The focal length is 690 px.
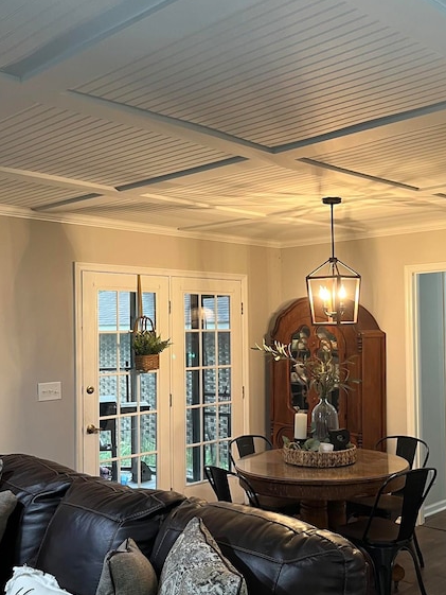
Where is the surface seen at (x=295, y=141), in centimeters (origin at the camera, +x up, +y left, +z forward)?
(72, -34, 320)

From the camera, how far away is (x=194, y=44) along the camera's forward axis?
7.03 ft

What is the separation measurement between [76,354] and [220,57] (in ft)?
10.7

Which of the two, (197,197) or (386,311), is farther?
(386,311)

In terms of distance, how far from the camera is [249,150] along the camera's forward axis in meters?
3.28

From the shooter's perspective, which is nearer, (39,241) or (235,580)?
(235,580)

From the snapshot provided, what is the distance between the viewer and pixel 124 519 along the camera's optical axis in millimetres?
2505

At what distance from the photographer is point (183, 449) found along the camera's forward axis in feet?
18.8

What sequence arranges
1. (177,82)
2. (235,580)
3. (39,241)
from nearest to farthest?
(235,580) → (177,82) → (39,241)

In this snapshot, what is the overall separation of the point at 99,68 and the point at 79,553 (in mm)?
1740

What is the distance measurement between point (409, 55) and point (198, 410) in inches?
166

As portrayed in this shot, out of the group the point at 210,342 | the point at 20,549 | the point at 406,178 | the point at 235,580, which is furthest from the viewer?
the point at 210,342

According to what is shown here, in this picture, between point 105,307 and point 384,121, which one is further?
point 105,307

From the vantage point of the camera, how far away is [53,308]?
4998mm

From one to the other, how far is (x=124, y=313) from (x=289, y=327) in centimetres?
170

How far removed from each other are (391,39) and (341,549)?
1.53 metres

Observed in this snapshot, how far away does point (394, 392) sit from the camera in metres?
5.69

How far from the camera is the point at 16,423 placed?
4737 millimetres

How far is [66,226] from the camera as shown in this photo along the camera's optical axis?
16.8 ft

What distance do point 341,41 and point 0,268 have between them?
3.27 metres

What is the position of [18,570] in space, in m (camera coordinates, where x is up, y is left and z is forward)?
(-1.06, 0.80, 2.68)

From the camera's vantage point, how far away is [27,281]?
4.86 metres

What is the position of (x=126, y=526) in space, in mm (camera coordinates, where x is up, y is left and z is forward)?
(-832, 350, 2480)
